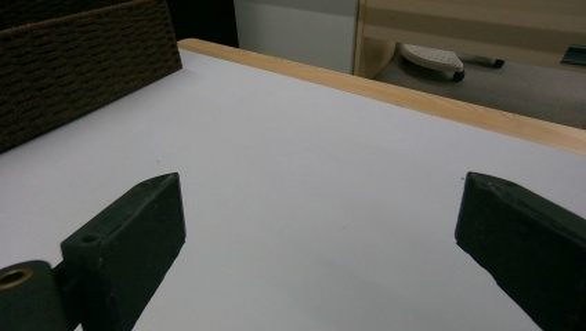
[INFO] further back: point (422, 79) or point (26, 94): point (422, 79)
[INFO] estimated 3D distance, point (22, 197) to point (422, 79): 174.6 cm
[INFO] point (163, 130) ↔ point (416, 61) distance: 163.0 cm
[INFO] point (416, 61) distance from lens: 166.9 cm
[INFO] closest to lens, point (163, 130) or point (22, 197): point (22, 197)
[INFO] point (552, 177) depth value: 29.6 cm
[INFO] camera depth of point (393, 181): 30.2 cm
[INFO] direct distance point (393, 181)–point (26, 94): 44.4 cm
